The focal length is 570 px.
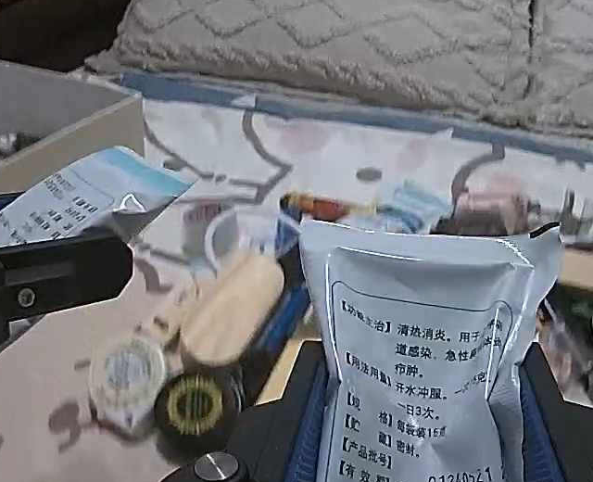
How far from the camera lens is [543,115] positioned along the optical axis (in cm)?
67.2

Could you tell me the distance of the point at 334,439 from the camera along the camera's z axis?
0.335ft

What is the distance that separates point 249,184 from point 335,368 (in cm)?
44.6

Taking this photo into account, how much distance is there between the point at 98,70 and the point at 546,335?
0.811 meters

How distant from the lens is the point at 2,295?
0.406ft

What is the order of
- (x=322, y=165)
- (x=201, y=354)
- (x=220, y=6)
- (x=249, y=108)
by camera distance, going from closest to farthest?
(x=201, y=354) → (x=322, y=165) → (x=249, y=108) → (x=220, y=6)

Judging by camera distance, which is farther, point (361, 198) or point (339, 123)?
point (339, 123)

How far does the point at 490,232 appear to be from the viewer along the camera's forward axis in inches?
13.50

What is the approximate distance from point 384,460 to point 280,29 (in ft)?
2.515

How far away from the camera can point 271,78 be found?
79.7cm

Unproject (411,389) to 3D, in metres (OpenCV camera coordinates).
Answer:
(0.022, 0.029, 0.108)

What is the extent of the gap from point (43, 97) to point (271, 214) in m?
0.254

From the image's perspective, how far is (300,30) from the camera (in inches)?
30.48

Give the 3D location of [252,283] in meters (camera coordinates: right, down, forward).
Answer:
(-0.028, 0.026, 0.354)

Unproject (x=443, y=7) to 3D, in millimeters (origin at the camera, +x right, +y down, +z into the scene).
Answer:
(192, -321, 722)

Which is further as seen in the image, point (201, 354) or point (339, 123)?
point (339, 123)

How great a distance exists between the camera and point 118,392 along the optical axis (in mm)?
303

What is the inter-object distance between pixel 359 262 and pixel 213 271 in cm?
27.4

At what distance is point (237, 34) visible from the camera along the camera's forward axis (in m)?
0.804

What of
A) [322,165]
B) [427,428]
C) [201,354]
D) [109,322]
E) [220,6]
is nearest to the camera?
[427,428]

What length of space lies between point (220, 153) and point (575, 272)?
389 mm

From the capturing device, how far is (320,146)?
0.572m

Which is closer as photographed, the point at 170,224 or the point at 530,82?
the point at 170,224
